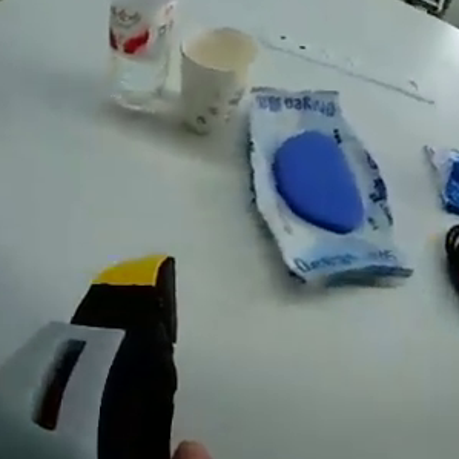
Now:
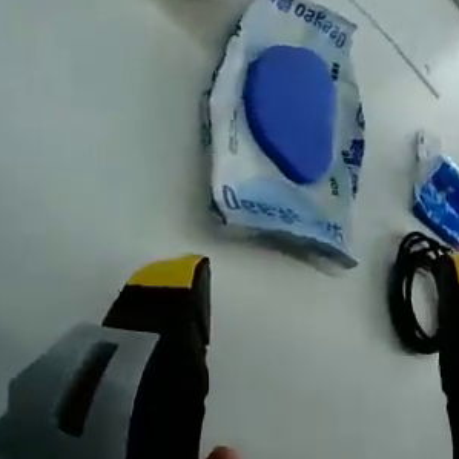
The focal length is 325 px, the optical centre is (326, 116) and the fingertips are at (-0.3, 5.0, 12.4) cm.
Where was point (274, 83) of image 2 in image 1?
[296, 171]
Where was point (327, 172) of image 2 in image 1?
[364, 215]
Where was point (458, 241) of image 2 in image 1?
out of view
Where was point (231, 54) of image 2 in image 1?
[256, 166]
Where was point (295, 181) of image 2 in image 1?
[343, 233]
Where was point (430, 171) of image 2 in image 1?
[447, 173]
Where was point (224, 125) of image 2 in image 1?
[275, 218]
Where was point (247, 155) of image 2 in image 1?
[301, 231]
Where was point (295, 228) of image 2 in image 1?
[356, 265]
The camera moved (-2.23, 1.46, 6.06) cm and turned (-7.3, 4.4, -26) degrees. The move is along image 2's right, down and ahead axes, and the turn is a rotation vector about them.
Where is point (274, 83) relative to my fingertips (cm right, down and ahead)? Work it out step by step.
Same point in image 1: (296, 171)
Lens distortion: too large to triangulate
Depth ≈ 21.5 cm
Right of the camera = (x - centre x) · depth / focal length = (274 - 326) · 21.5 / 325 = -3.4 cm
Down from the camera = (y - centre y) · depth / focal length = (83 - 116) · 21.5 / 325 = -2.2 cm
Offset = (right, down, depth) - fingertips = (-3.4, -2.2, 21.5) - (-0.3, 5.0, 12.4) = (-3.1, -7.2, 9.1) cm
Between the fingers? no
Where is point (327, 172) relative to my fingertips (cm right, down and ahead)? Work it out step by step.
Same point in image 1: (364, 215)
Lens distortion: small
Corrected for the turn = (364, 215) rotated by (7.3, -4.4, 26) degrees = (302, 173)
Shift in x = 302 - 327 = -25 px
Pixels from centre = 302 - 326 = -24 px
Depth = (focal length · move right - pixels from centre · move ahead) / shift = (325 · (-2.23) - (-24) · 6.06) / (-25) = (-724.75 - (-145.44)) / (-25) = -579.31 / (-25) = 23.2 cm
Right of the camera = (x - centre x) · depth / focal length = (327 - 326) · 23.2 / 325 = 0.1 cm
Down from the camera = (y - centre y) · depth / focal length = (172 - 116) · 23.2 / 325 = 4.0 cm
Offset = (right, down, depth) - fingertips = (0.1, 4.0, 23.2) - (-0.3, 5.0, 12.4) = (0.4, -1.0, 10.8) cm
Between the fingers? no
